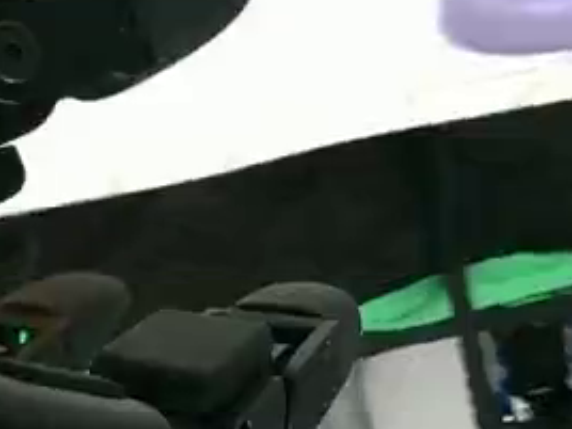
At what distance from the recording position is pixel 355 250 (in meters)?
0.901

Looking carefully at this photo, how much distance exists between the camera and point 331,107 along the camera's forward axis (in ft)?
1.597

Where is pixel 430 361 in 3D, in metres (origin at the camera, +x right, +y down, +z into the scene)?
(0.299, 0.312, 1.813)

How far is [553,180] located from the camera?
0.913 metres

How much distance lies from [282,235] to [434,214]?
0.159 metres

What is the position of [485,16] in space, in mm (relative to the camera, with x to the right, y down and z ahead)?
(79, -80, 347)

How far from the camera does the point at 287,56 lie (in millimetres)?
390

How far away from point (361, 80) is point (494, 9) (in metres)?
0.111

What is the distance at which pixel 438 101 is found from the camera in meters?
0.520

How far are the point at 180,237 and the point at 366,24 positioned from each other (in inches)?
20.65

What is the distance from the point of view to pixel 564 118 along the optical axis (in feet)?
3.034

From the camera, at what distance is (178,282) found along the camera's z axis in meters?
0.864

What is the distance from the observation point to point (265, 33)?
358mm

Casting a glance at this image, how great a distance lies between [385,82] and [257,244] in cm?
43.9

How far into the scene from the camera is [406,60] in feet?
1.421

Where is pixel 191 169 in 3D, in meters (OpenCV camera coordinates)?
(-0.064, -0.030, 0.556)

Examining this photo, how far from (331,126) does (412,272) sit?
0.409 metres

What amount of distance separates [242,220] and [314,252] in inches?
3.30
